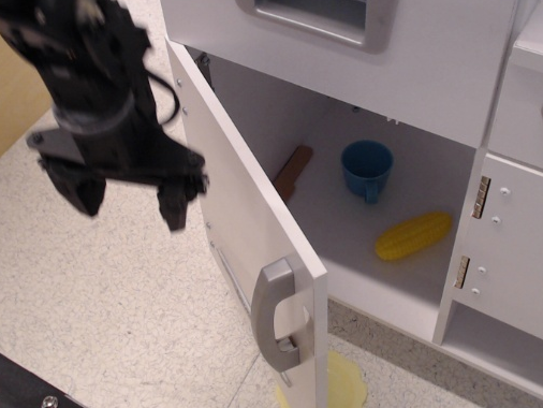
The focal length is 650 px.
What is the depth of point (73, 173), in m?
0.38
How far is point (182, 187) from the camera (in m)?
0.37
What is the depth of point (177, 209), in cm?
37.9
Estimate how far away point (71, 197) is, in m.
0.39
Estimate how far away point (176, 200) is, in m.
0.37
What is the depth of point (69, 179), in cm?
37.4
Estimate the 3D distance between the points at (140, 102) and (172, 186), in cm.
5.1
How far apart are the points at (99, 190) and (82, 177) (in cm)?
2.9
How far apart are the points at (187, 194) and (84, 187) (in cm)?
6.8
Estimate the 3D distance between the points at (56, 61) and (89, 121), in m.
0.04
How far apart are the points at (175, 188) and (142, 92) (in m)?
0.06
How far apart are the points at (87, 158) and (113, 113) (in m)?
0.05
